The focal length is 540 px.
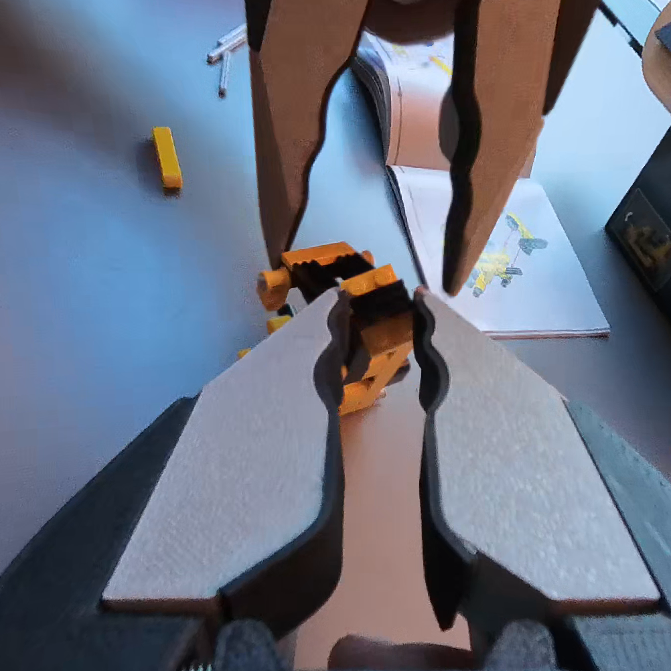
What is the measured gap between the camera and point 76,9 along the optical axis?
0.329m

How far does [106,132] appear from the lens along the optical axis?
27.7cm

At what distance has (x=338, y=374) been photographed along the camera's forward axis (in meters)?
0.116

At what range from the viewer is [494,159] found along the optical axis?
165mm

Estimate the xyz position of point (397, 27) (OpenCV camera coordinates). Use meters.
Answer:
(0.024, -0.110, 0.194)

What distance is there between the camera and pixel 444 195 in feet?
1.010

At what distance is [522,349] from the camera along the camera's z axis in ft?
0.848

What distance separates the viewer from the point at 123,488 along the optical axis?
8.0 cm

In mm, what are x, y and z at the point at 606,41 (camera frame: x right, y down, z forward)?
(271, -290, 513)

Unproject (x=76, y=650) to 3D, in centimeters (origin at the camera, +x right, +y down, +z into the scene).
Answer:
(-2.7, 3.4, 6.1)

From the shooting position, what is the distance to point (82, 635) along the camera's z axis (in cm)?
6.2

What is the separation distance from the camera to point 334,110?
336 mm
